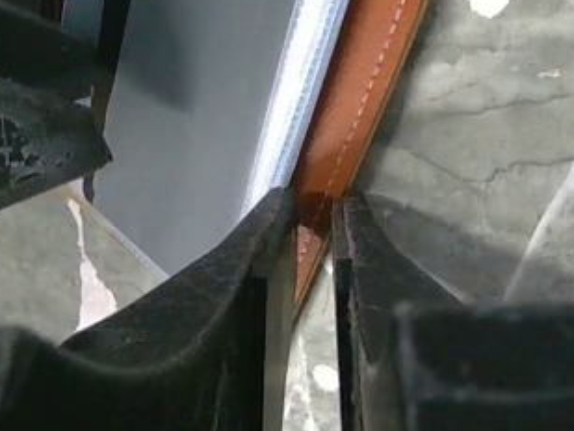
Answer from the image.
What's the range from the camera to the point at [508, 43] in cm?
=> 12.1
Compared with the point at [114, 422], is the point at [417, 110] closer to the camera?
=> no
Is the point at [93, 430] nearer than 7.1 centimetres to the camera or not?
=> yes
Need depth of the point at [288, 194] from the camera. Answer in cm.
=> 14.9
